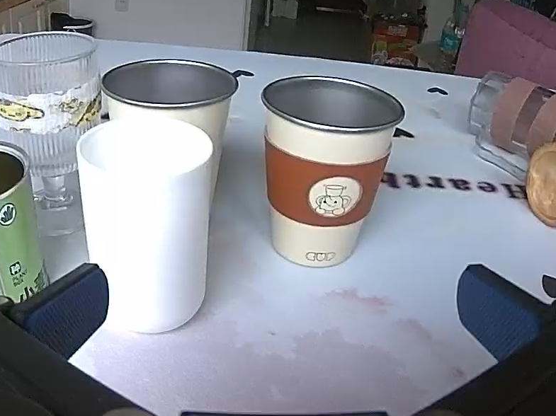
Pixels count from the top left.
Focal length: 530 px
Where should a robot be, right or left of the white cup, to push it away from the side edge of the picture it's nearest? left
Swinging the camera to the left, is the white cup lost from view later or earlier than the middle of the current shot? later
